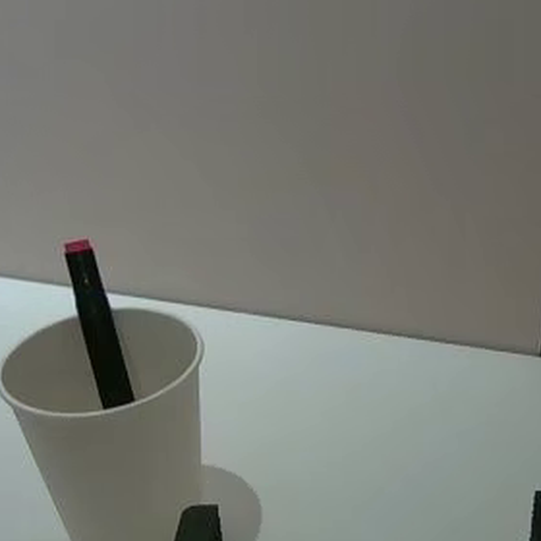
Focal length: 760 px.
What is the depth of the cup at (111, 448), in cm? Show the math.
Actual span ≈ 7.2 cm
Edge pixels: (31, 448), (199, 448)
Span in the image = 199 - 31 = 168 px
Distance from the camera = focal length × actual span / span in the image = 760 × 7.2 / 168 = 32.6 cm
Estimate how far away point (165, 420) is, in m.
0.318
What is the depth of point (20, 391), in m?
0.337
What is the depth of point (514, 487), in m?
0.421
